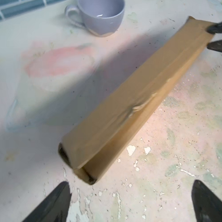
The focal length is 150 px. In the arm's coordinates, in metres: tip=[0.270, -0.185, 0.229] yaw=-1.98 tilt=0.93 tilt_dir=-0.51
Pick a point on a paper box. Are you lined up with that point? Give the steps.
Paper box: pixel (136, 102)
Where the gripper would land if it went straight down: (115, 178)
Offset right in the image ≈ 0.011 m
Offset up in the image ≈ 0.069 m
Image right, in the arm's axes = (cos(yaw), sin(yaw)) = (cos(-1.98), sin(-1.98)) = (-0.398, -0.917)
Image up, in the arm's axes = (-sin(yaw), cos(yaw)) = (0.917, -0.398)
Move = offset right · image right + offset up · image up = 0.011 · (-0.398, -0.917) + 0.069 · (0.917, -0.398) = (0.059, -0.038) m
Target = tip + move = (0.270, -0.185) + (0.059, -0.038) = (0.329, -0.223) m
Distance to move = √(0.059² + (-0.038)²) = 0.070 m
Lined up (within 0.02 m)? 0.070 ≥ 0.02, so no
